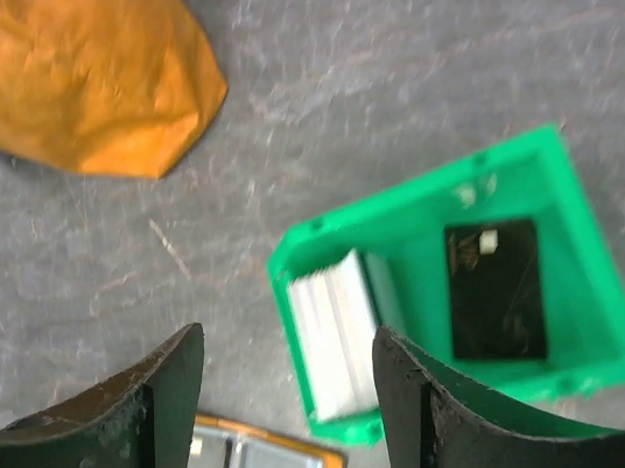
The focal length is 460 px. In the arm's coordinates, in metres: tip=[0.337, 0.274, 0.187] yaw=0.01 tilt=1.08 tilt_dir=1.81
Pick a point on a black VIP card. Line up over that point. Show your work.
Black VIP card: at (493, 256)
Where the gripper would land: (390, 341)
Error right in the picture ≈ 0.069 m
Error up in the picture ≈ 0.051 m
Picture right, in the arm's axes = (cos(yaw), sin(yaw)) = (cos(0.01), sin(0.01)) = (1.000, 0.010)
Picture up, in the arm's axes = (-sin(yaw), cos(yaw)) = (-0.010, 1.000)
Move = error right * picture right + error up * picture up = 0.069 * (1.000, 0.010) + 0.051 * (-0.010, 1.000) = (0.068, 0.052) m
Target = tip + move = (0.337, 0.274) + (0.068, 0.052) = (0.405, 0.326) m
Distance to move = sqrt(0.068^2 + 0.052^2) = 0.086 m
Lined up to begin with (within 0.02 m)? 0.086 >= 0.02, so no
